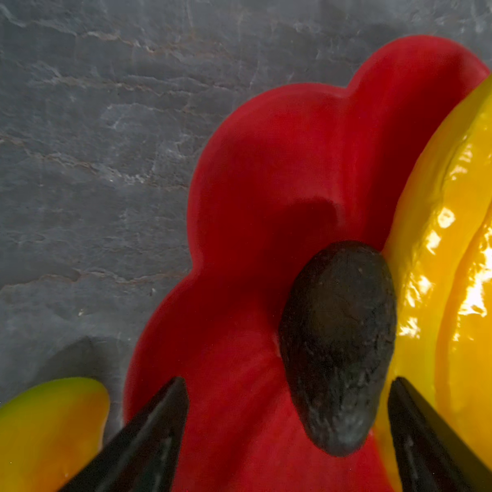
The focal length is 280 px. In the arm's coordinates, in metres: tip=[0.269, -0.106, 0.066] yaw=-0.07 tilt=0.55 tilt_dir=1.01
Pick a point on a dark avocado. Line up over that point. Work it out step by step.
Dark avocado: pixel (338, 318)
Going straight down, the gripper lands at: (256, 349)
Error right in the image ≈ 0.027 m
Error up in the image ≈ 0.021 m
Image right, in the arm's axes = (cos(yaw), sin(yaw)) = (cos(-0.07), sin(-0.07)) = (0.998, -0.070)
Image up, in the arm's axes = (-sin(yaw), cos(yaw)) = (0.070, 0.998)
Move = error right × image right + error up × image up = 0.027 × (0.998, -0.070) + 0.021 × (0.070, 0.998) = (0.028, 0.019) m
New position = tip + move = (0.269, -0.106) + (0.028, 0.019) = (0.297, -0.087) m
Length of the move = √(0.028² + 0.019²) = 0.034 m
Lined up already (within 0.02 m)? 0.034 ≥ 0.02, so no
